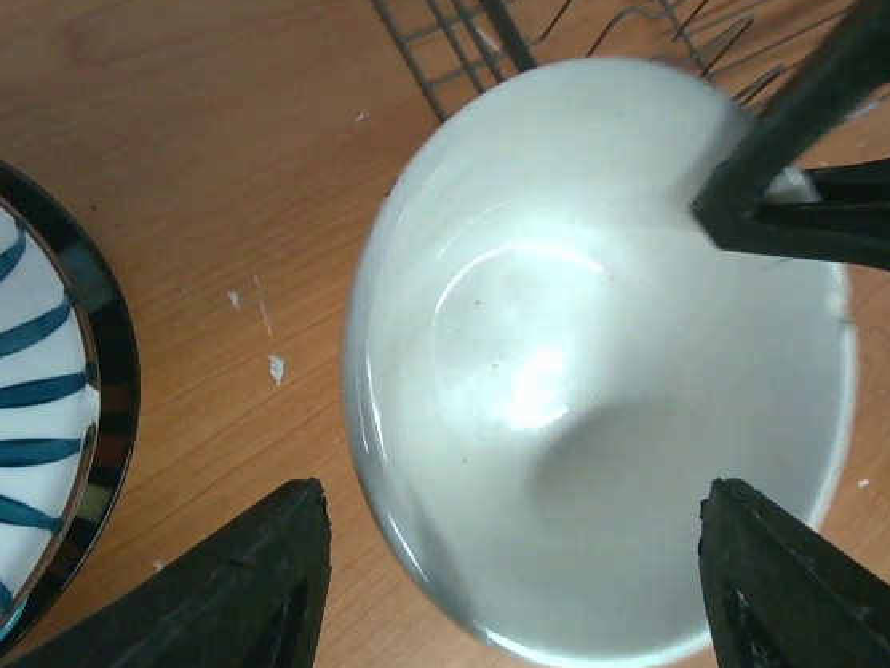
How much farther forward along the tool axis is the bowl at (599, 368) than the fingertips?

74 mm

